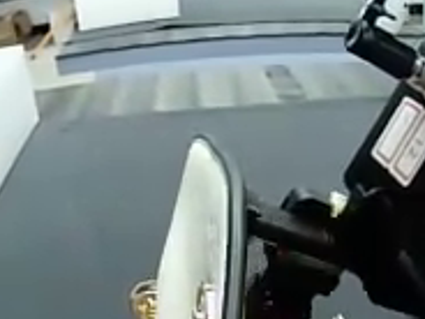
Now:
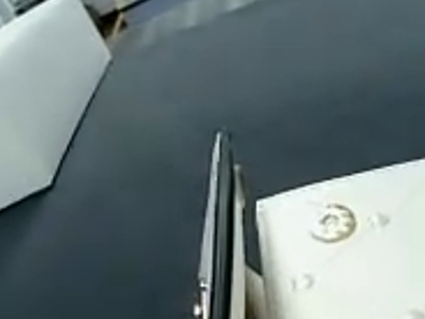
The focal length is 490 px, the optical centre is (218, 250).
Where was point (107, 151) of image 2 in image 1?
[20, 231]
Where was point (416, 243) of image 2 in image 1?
out of view
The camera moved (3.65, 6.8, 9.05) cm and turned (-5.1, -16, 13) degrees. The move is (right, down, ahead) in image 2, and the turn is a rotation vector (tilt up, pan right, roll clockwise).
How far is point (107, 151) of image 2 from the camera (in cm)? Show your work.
Same point in image 1: (20, 231)
Lens distortion: too large to triangulate
Estimated depth: about 50.9 cm
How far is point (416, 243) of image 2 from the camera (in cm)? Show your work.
Same point in image 1: out of view, so can't triangulate
Estimated depth: about 16.7 cm
